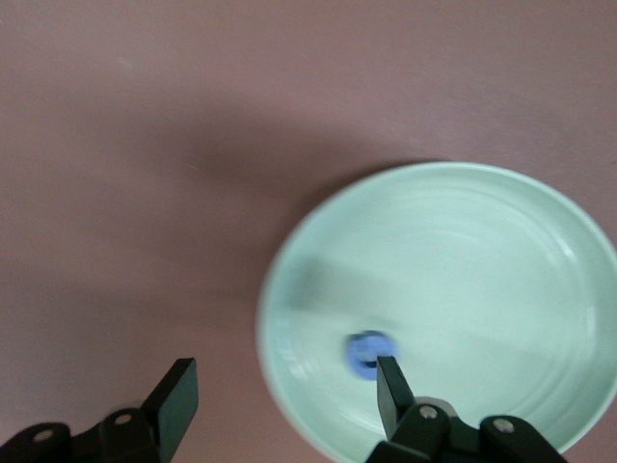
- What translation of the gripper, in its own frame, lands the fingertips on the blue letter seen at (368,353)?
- Right 4.7 cm / down 2.1 cm / forward 6.0 cm.
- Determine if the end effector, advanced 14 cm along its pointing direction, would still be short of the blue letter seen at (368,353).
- No.
